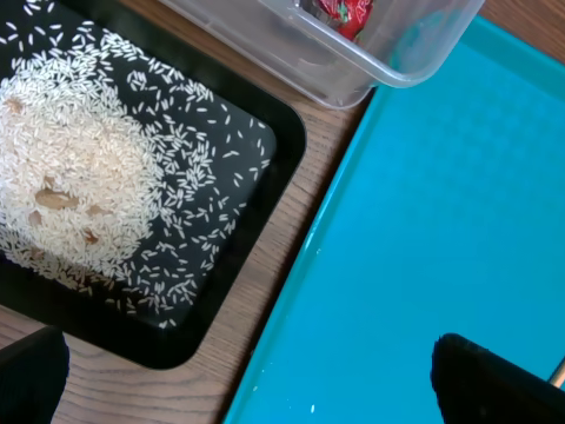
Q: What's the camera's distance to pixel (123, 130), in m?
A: 0.246 m.
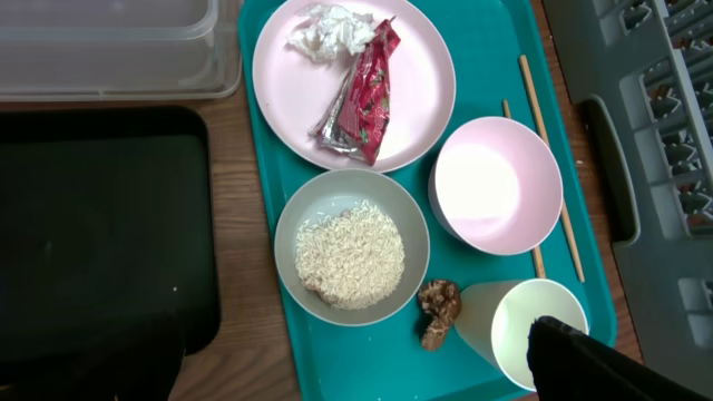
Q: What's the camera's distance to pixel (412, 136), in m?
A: 0.345 m.
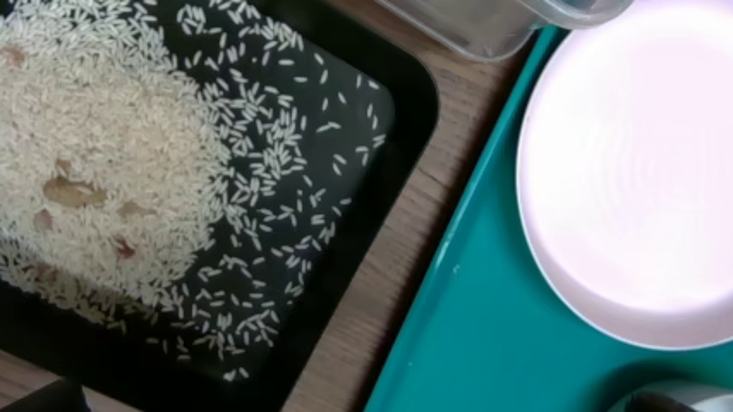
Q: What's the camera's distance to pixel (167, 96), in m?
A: 0.256 m.
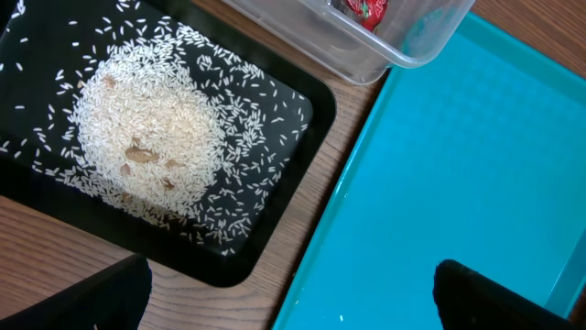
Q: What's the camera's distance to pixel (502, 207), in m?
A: 0.310 m.
